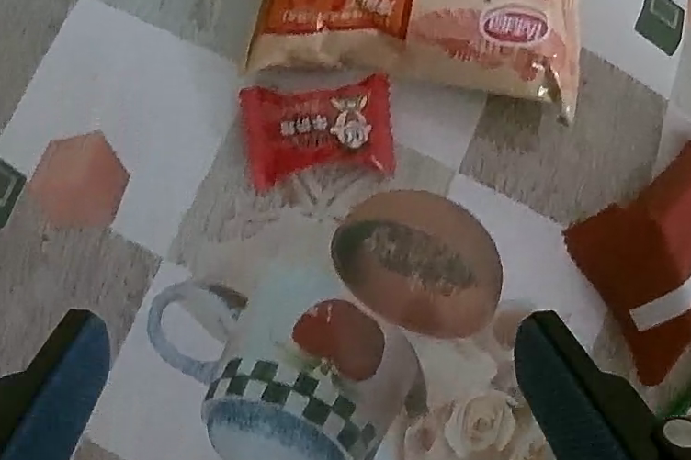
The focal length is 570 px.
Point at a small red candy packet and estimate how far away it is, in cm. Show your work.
Location: (318, 131)
Edges: (244, 139), (391, 126)
Apparent size = sqrt((391 - 244)^2 + (139 - 126)^2) = 148 px
Actual size: about 4.2 cm
Distance = focal length * actual size / apparent size = 570 * 4.2 / 148 = 16.2 cm
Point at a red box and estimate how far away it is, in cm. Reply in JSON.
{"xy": [674, 237], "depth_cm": 13.9}
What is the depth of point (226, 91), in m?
0.168
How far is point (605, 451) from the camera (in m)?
0.070
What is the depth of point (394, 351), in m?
0.157
